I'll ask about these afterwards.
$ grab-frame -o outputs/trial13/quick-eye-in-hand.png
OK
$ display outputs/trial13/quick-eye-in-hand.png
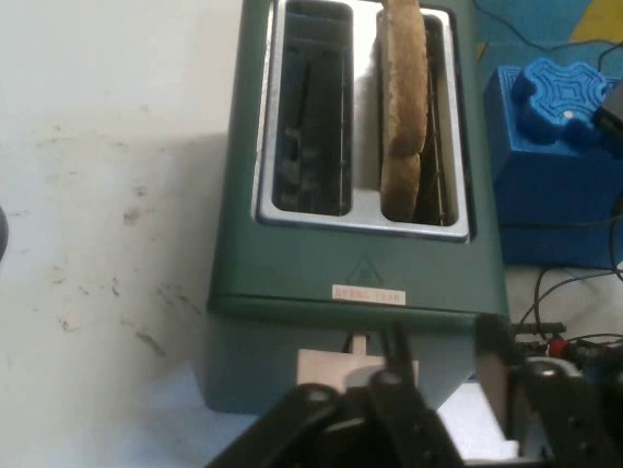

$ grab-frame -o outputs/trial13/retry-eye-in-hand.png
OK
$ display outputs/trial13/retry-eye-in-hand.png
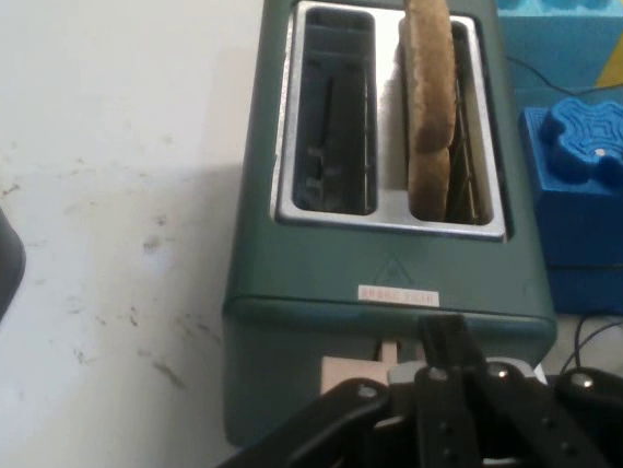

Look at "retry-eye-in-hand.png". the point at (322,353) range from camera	26 cm.
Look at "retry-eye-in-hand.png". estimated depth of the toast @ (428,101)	25 cm.
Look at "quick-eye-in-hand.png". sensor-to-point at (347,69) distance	34 cm.
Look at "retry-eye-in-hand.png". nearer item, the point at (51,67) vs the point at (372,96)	The point at (372,96).
